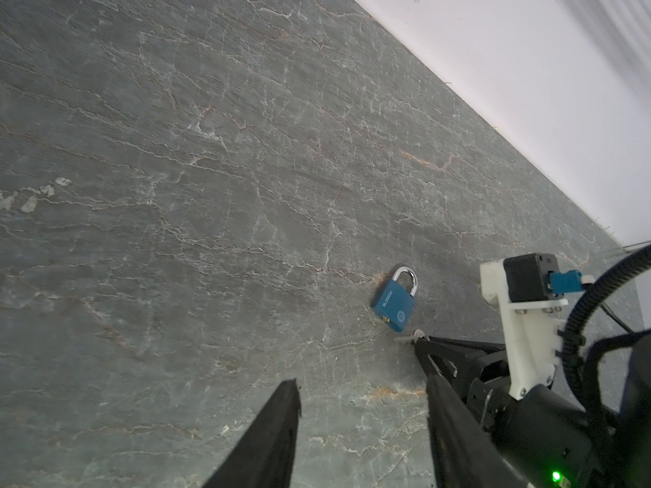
Need the left-right offset of the small blue padlock at (395, 302) wrt the fingertips. (in cm) Number only. Use signs: + is left.
-4.0

How far must you still advance to be level with the small blue padlock at (395, 302)? (in cm) Number only.
15.7

